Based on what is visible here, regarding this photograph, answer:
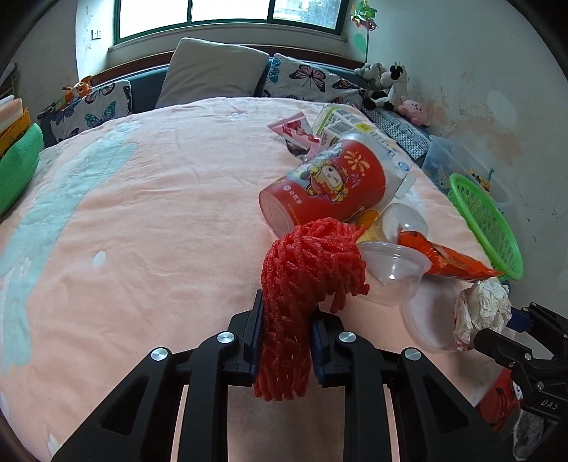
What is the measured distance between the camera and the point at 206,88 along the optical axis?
820mm

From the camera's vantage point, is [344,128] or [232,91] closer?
[344,128]

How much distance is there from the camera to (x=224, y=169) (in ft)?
0.85

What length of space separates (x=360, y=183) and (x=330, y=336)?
13.7cm

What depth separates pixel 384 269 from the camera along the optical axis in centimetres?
15.3

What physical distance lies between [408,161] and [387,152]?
0.03 metres

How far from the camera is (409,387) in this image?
1.95 inches

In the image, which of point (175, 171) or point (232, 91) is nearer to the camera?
point (175, 171)

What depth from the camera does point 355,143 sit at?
0.18 m

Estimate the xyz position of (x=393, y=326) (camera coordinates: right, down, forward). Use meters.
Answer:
(0.095, 0.073, 0.162)

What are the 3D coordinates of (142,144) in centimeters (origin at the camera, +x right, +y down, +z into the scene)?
(-24.0, -16.7, 29.1)

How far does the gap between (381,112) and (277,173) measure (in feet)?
3.95

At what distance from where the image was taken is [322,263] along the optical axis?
96 millimetres

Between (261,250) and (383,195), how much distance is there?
0.13 m

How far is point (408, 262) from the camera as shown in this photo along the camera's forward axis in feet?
0.48

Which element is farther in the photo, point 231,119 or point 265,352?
point 231,119

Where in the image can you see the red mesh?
(304, 270)

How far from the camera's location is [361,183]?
17.6 cm
